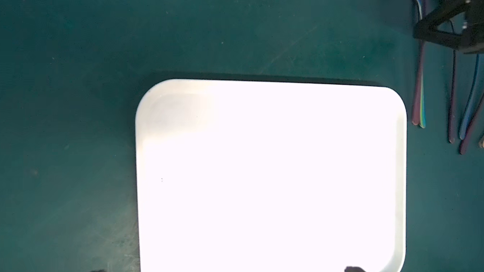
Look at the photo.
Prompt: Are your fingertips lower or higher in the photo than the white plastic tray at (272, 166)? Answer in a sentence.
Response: In the photo, the fingertips appear lower than the white plastic tray at (272, 166).

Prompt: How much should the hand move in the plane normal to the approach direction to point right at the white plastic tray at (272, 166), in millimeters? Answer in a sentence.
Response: To center the white plastic tray at (272, 166) on the tool axis, the gripper moves 48 mm to the right and 53 mm down.

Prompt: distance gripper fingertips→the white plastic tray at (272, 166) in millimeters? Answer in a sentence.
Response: Distance from the claw tips to the white plastic tray is estimated at 163 mm.

